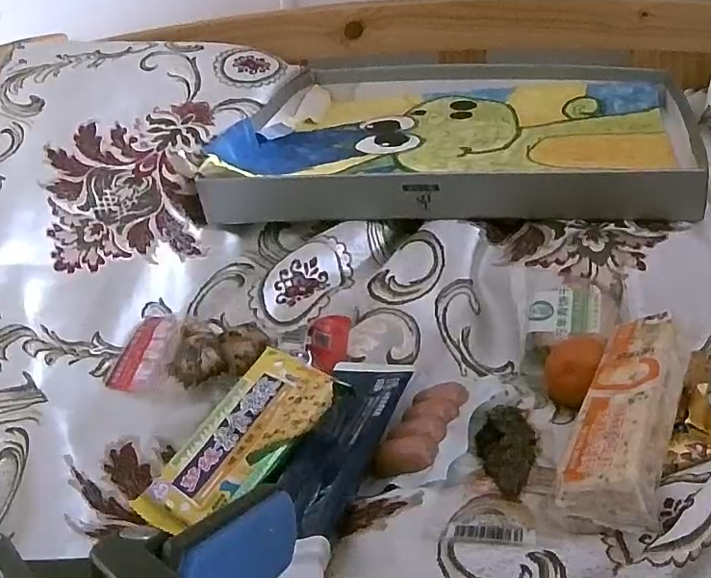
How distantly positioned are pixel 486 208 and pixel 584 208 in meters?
0.062

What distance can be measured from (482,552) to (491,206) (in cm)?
25.4

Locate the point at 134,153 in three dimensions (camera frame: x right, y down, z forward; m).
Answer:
(-0.182, -0.108, 0.557)

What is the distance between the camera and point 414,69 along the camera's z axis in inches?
26.70

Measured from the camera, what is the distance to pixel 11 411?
332 millimetres

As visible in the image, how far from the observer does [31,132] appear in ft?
1.775

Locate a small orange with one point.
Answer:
(575,372)

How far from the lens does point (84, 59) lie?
0.614 m

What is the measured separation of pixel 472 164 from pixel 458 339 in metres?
0.182

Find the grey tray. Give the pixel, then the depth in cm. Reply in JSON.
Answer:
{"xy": [453, 206], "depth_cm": 45.6}

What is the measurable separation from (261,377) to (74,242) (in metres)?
0.226

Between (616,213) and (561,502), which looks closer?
(561,502)

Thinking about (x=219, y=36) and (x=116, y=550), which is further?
(x=219, y=36)

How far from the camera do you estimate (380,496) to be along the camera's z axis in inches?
11.92

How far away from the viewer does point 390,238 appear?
0.492m

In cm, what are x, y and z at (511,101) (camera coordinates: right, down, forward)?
(13.8, -17.3, 63.4)

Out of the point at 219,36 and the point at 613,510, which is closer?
the point at 613,510

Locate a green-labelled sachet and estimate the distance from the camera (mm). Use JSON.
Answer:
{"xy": [569, 312], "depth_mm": 379}

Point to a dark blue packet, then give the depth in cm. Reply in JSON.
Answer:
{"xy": [352, 439], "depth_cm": 32.0}

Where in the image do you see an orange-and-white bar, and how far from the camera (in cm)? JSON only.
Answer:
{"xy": [622, 425], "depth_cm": 26.8}

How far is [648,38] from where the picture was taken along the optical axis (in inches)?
24.22

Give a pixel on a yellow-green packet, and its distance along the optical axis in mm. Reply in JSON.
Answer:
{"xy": [241, 439], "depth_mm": 321}

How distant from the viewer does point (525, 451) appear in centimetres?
30.9
